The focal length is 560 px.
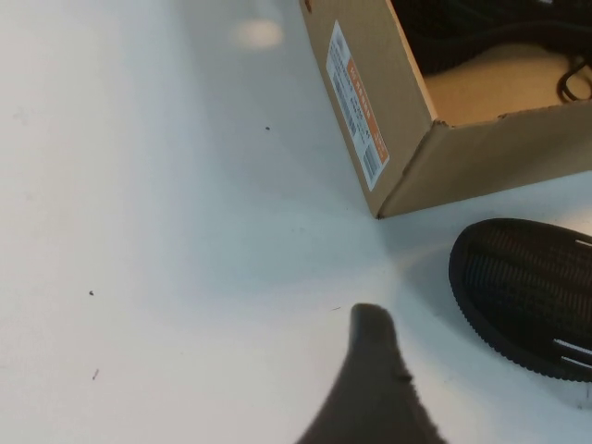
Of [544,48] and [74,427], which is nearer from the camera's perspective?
[74,427]

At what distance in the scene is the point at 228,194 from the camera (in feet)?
1.27

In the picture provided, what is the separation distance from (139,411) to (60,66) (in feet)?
0.83

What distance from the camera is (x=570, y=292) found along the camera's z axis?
1.087ft

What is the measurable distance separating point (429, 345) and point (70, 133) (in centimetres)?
28.2

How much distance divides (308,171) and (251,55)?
0.11 meters

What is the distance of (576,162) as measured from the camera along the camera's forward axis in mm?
394

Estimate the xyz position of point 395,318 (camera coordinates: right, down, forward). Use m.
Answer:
(0.067, 0.055, 0.369)

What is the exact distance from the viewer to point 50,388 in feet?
1.09

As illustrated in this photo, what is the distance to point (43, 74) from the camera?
0.41m

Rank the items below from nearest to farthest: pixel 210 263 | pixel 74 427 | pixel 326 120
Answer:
1. pixel 74 427
2. pixel 210 263
3. pixel 326 120

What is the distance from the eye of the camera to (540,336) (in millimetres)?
334

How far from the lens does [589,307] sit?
1.072 ft

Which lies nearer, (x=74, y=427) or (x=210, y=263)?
(x=74, y=427)

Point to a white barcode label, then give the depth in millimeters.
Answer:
[356,103], 368 millimeters

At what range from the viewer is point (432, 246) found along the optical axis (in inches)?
15.38

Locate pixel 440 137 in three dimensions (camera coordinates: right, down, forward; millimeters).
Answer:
(73, -48, 278)

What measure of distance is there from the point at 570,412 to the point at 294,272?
19.6 centimetres
